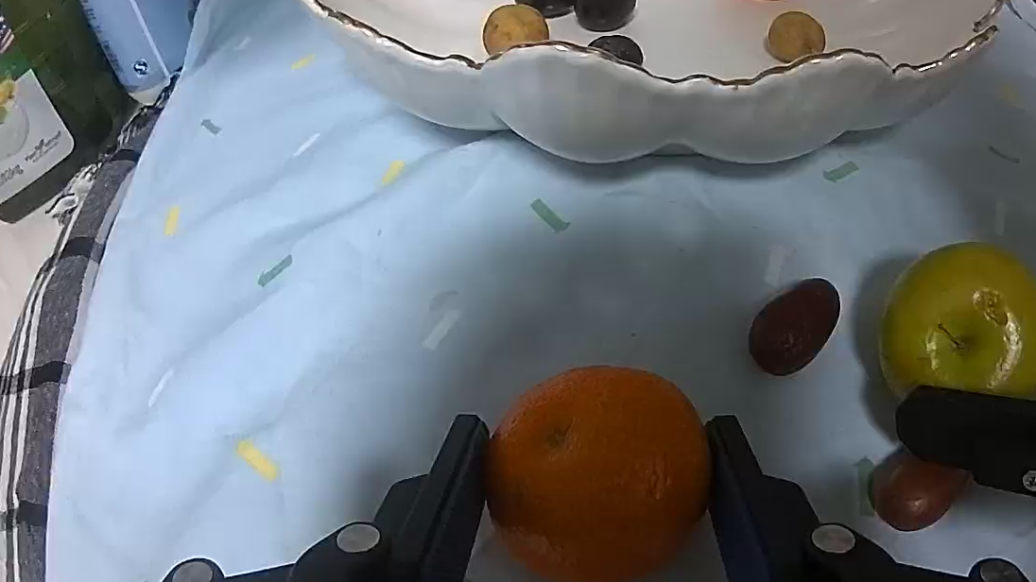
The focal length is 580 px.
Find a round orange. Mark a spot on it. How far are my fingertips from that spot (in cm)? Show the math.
Where the fingertips would meet: at (593, 432), depth ≈ 13.1 cm
Round orange: at (598, 464), depth ≈ 9.9 cm
Ahead = object depth - fingertip depth = 9.9 - 13.1 = -3.2 cm
Right of the fingertips ≈ 0.1 cm
Down from the fingertips ≈ -0.3 cm
Distance = √(ahead² + right² + down²) = √((-3.2)² + 0.1² + (-0.3)²) = 3.2 cm
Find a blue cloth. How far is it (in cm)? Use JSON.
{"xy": [325, 272], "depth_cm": 16.4}
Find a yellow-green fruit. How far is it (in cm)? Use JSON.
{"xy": [966, 315], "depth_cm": 11.0}
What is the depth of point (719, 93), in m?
0.122
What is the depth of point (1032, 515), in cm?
11.4
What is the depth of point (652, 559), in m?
0.098
